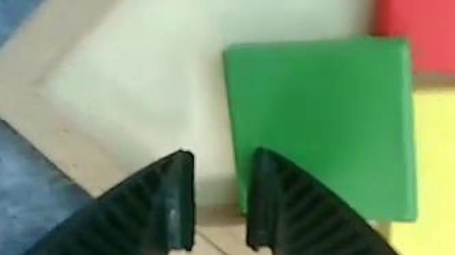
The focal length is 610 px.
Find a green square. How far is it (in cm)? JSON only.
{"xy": [325, 102], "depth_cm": 11.8}
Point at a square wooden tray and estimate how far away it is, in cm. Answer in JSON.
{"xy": [144, 17], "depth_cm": 12.4}
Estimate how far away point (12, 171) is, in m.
0.13
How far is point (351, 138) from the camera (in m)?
0.12
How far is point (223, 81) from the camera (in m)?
0.13
